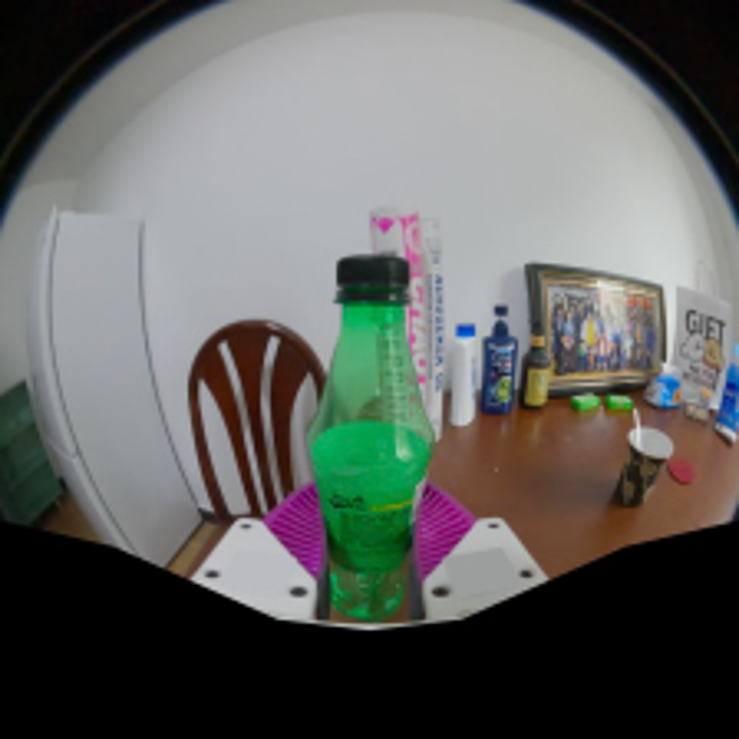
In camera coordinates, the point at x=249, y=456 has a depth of 29.8 inches.
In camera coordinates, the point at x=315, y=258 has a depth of 29.7 inches.
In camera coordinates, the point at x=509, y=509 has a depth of 12.6 inches.
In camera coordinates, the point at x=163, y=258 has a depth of 31.9 inches.
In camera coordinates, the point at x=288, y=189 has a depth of 27.8 inches.
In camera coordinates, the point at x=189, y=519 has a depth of 42.3 inches.
